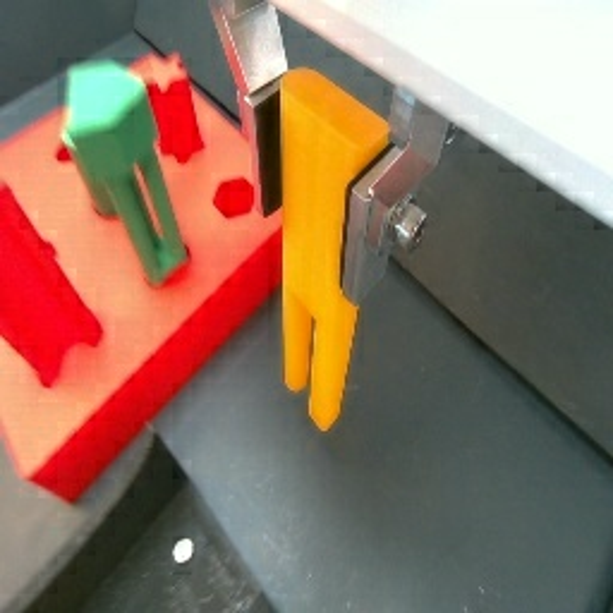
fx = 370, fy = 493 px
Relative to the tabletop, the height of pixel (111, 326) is five centimetres.
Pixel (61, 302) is eight centimetres above the tabletop.
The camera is twenty-six centimetres above the tabletop.
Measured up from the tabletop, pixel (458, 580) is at zero centimetres.
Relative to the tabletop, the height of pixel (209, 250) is five centimetres.
